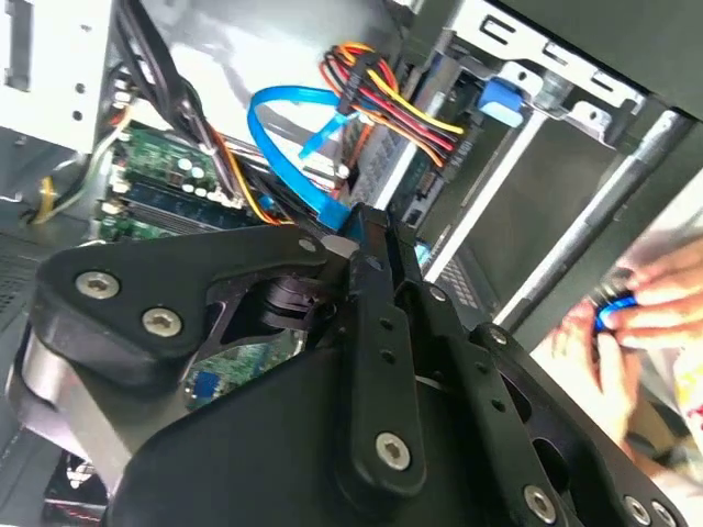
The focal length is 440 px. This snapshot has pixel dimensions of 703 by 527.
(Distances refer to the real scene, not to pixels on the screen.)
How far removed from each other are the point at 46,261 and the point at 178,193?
26.5 cm

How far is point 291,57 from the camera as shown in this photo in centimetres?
29.6

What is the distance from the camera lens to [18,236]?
302 millimetres

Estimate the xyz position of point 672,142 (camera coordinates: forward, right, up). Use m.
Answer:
(0.166, 0.125, 0.046)

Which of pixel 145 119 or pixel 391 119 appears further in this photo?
pixel 145 119

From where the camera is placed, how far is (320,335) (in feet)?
0.368

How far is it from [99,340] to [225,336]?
0.127 feet

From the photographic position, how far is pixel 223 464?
58mm

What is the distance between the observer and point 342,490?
0.061 metres

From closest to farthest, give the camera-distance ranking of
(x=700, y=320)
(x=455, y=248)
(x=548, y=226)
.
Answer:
(x=455, y=248) < (x=548, y=226) < (x=700, y=320)

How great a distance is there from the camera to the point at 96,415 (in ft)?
0.205

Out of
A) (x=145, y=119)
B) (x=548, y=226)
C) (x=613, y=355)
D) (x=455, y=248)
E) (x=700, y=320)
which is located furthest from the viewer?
(x=613, y=355)

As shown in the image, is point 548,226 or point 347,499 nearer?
point 347,499

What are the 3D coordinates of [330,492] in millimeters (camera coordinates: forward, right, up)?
(60, -3, -32)

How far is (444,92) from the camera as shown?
6.81 inches

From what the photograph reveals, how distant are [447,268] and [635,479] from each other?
0.201 meters

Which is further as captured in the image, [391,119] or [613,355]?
[613,355]

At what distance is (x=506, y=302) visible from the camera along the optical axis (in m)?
0.215

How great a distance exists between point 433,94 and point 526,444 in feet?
0.465

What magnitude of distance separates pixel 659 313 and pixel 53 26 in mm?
453

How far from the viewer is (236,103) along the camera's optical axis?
1.019 feet

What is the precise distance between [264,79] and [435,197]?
177mm

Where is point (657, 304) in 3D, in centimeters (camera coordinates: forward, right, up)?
(38.1, 27.2, -3.8)
